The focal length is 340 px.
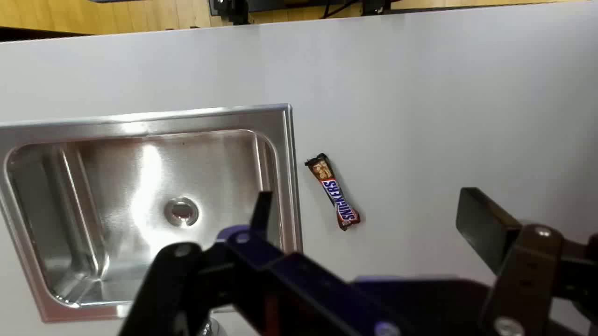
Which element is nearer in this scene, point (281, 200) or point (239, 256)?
point (239, 256)

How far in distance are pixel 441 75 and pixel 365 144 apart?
147mm

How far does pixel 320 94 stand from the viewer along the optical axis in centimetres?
50.3

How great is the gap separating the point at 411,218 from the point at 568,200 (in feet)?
0.84

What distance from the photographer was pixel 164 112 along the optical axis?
51.5 cm

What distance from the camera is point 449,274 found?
596 mm

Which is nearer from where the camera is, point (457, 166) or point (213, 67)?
point (213, 67)

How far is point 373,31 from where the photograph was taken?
0.48 metres

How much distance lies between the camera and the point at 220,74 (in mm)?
496

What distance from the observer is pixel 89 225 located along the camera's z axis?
0.66 m

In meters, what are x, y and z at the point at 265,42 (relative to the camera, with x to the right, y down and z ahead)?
(-0.052, -0.172, 0.481)

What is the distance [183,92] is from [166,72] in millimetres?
36

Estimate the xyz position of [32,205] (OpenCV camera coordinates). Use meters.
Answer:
(-0.458, 0.070, 0.580)

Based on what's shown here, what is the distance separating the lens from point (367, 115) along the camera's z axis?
1.678 ft

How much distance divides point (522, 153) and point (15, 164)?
2.624 ft

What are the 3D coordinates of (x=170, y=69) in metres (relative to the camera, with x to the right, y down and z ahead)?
(-0.191, -0.137, 0.494)

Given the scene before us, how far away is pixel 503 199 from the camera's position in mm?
553

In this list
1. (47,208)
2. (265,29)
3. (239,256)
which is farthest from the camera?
(47,208)

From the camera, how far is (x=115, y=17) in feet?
5.06

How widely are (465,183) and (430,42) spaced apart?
0.23m

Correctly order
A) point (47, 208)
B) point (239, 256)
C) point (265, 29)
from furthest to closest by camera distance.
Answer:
1. point (47, 208)
2. point (265, 29)
3. point (239, 256)

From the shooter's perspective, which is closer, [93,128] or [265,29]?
[265,29]

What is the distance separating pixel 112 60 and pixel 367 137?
389 millimetres
